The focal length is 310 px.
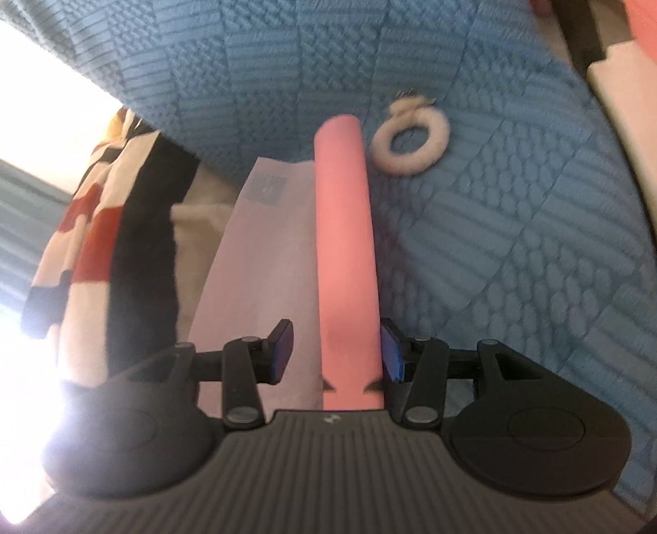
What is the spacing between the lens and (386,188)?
197 millimetres

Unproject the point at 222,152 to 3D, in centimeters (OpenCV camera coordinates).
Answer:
(-11.8, -11.5, 29.1)

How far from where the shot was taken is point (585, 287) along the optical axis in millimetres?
100

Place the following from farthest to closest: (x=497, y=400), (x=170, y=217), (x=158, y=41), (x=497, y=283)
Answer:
(x=170, y=217) > (x=158, y=41) > (x=497, y=283) > (x=497, y=400)

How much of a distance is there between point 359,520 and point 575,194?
0.154m

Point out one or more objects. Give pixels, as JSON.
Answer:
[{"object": "white fluffy ring", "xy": [411, 140]}, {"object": "roll", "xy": [345, 230]}]

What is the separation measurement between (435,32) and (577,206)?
0.140 metres

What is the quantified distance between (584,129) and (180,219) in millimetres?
349

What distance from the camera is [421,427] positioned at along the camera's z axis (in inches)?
2.14

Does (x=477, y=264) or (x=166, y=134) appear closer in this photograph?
(x=477, y=264)

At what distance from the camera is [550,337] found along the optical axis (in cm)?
10.5

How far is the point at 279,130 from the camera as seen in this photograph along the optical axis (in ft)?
0.857

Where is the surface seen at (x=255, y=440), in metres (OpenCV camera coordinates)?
(-0.015, 0.034, 0.050)

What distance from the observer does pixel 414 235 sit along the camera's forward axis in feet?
0.560

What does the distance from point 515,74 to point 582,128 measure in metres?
0.067

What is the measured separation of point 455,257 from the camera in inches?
5.86

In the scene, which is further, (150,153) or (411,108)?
(150,153)

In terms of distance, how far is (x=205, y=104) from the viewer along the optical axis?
0.238 metres
